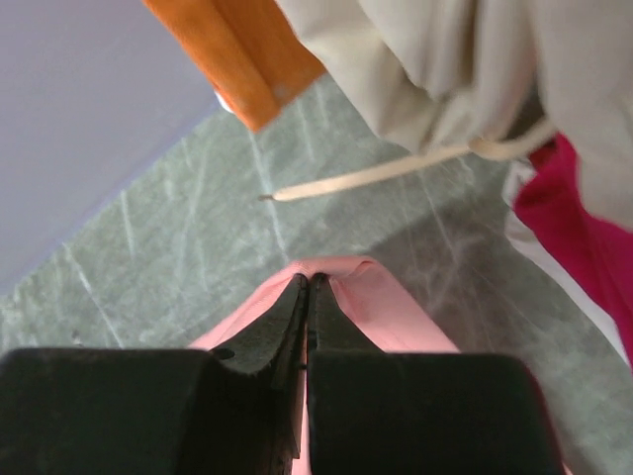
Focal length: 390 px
what depth is point (x=502, y=188) at
~0.242 m
How far into the scene is point (x=286, y=171), counting from the camera?
~0.296 m
Point (x=276, y=56) and point (x=169, y=241): which of them is farther from the lens?
point (x=169, y=241)
Which one's further back, point (x=137, y=160) or point (x=409, y=255)?
point (x=137, y=160)
